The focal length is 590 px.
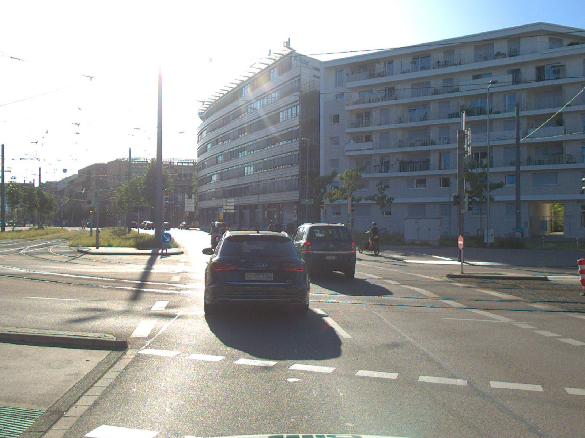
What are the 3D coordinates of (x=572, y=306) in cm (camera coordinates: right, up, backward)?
(575, -172, -1225)

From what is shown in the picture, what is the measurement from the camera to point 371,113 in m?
73.6

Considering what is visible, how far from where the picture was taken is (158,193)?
40755 millimetres

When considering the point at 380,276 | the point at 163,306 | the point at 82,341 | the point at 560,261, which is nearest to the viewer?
the point at 82,341

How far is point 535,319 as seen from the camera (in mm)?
10503

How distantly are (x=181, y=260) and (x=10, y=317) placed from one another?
1650cm

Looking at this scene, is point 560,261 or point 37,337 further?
point 560,261

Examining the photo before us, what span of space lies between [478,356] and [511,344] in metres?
1.05

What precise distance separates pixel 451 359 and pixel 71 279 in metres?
14.0

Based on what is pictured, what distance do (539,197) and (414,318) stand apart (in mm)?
56991

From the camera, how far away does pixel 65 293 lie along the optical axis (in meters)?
14.3

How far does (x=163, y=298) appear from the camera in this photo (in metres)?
13.3

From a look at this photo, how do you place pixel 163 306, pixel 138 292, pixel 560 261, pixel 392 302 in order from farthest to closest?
pixel 560 261, pixel 138 292, pixel 392 302, pixel 163 306

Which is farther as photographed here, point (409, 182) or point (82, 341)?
point (409, 182)

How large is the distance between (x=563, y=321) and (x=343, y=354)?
511cm

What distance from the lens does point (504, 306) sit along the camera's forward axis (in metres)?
12.5

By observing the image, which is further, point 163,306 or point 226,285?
point 163,306

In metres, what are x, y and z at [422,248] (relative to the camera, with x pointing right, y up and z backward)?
(8.64, -1.88, -39.52)

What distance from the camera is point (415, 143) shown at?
70143mm

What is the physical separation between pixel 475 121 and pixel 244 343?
62130 millimetres

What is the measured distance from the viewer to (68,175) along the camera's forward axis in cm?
4957

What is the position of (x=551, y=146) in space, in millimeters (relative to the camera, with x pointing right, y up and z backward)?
(27289, 7250, -62440)

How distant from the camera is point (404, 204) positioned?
7119 cm
